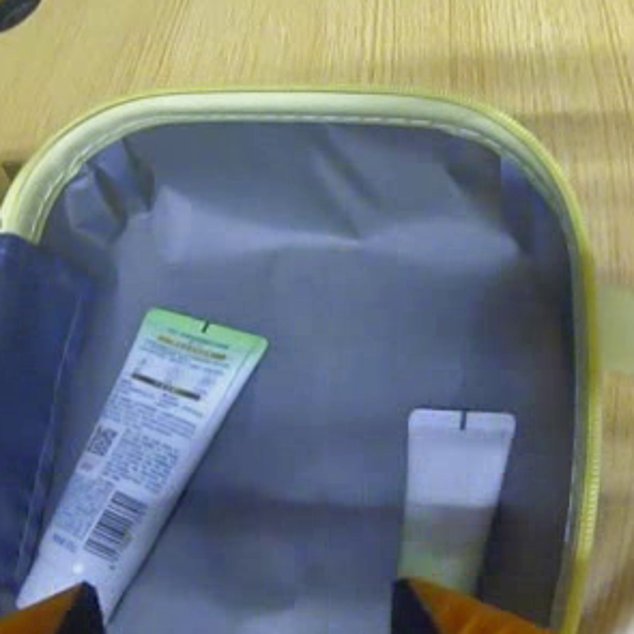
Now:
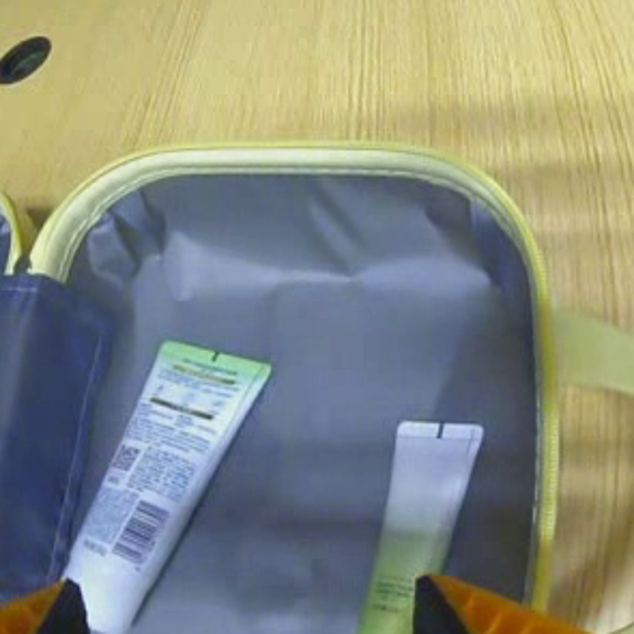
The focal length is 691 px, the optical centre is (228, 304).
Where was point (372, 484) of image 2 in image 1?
[385, 480]
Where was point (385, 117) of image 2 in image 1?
[402, 66]
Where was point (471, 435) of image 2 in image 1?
[501, 427]
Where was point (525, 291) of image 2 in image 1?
[562, 261]
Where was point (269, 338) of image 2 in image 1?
[266, 308]
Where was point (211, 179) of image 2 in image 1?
[203, 127]
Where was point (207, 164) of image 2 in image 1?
[198, 110]
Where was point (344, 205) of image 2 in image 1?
[354, 158]
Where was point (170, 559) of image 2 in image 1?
[148, 557]
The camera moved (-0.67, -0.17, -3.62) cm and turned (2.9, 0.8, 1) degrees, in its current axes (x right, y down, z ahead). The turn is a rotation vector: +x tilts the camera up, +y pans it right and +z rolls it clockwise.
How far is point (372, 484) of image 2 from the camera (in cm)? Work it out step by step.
In image 1: (385, 480)
Lens distortion: too large to triangulate
Depth by eye ≈ 26.4 cm
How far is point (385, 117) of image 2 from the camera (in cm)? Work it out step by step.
In image 1: (402, 66)
Lens distortion: too large to triangulate
Depth by eye ≈ 34.8 cm
